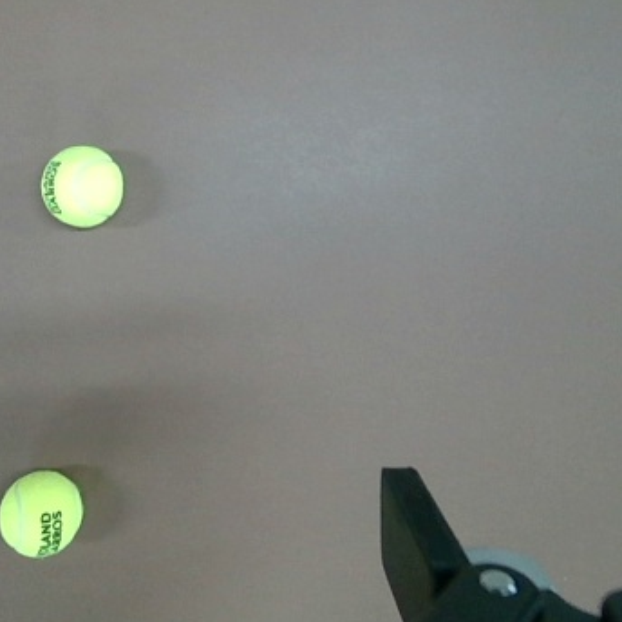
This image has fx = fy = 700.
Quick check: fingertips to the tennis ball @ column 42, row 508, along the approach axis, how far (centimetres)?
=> Approx. 37.4 centimetres.
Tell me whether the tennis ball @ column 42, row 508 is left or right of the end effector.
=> The answer is left.
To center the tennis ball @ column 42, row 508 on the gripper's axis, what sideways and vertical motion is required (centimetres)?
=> Shift 12.9 centimetres left and 21.1 centimetres down.
